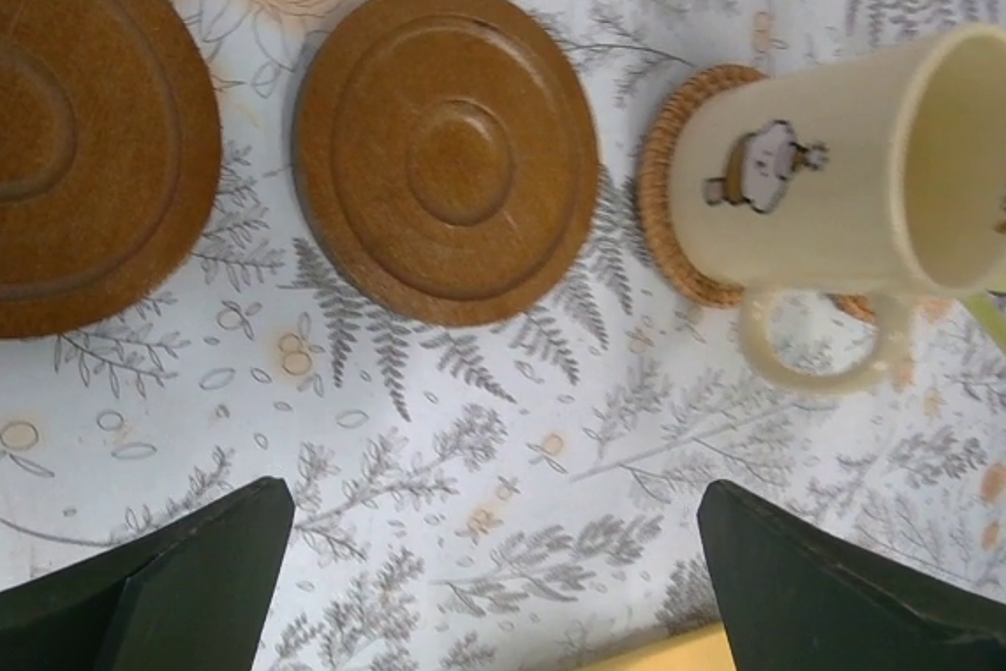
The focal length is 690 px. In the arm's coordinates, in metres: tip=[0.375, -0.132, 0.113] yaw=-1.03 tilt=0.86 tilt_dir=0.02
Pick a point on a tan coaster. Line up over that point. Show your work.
Tan coaster: pixel (723, 78)
Where the gripper would land: (351, 420)
Gap right in the picture ≈ 0.154 m
Gap up in the picture ≈ 0.130 m
Picture right, in the arm's axes = (cos(yaw), sin(yaw)) = (cos(-1.03), sin(-1.03)) = (0.515, -0.857)
Picture up, in the arm's axes = (-sin(yaw), cos(yaw)) = (0.857, 0.515)
Move = gap right × picture right + gap up × picture up = 0.154 × (0.515, -0.857) + 0.130 × (0.857, 0.515) = (0.191, -0.065) m
Goal = tip + move = (0.375, -0.132) + (0.191, -0.065) = (0.566, -0.197) m
Distance to move = √(0.191² + (-0.065)²) = 0.202 m
Lined up before moving (within 0.02 m)? 0.202 ≥ 0.02, so no
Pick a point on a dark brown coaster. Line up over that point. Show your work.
Dark brown coaster: pixel (448, 159)
Where the gripper would land: (351, 420)
Gap right in the picture ≈ 0.032 m
Gap up in the picture ≈ 0.087 m
Picture right, in the arm's axes = (cos(yaw), sin(yaw)) = (cos(-1.03), sin(-1.03)) = (0.515, -0.857)
Picture up, in the arm's axes = (-sin(yaw), cos(yaw)) = (0.857, 0.515)
Move = gap right × picture right + gap up × picture up = 0.032 × (0.515, -0.857) + 0.087 × (0.857, 0.515) = (0.091, 0.017) m
Goal = tip + move = (0.375, -0.132) + (0.091, 0.017) = (0.466, -0.115) m
Distance to move = √(0.091² + 0.017²) = 0.093 m
Lined up before moving (within 0.02 m)? 0.093 ≥ 0.02, so no
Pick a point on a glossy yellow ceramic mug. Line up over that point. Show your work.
Glossy yellow ceramic mug: pixel (883, 175)
Where the gripper would land: (351, 420)
Gap right in the picture ≈ 0.123 m
Gap up in the picture ≈ 0.077 m
Picture right, in the arm's axes = (cos(yaw), sin(yaw)) = (cos(-1.03), sin(-1.03)) = (0.515, -0.857)
Picture up, in the arm's axes = (-sin(yaw), cos(yaw)) = (0.857, 0.515)
Move = gap right × picture right + gap up × picture up = 0.123 × (0.515, -0.857) + 0.077 × (0.857, 0.515) = (0.129, -0.066) m
Goal = tip + move = (0.375, -0.132) + (0.129, -0.066) = (0.504, -0.198) m
Distance to move = √(0.129² + (-0.066)²) = 0.145 m
Lined up before moving (within 0.02 m)? 0.145 ≥ 0.02, so no
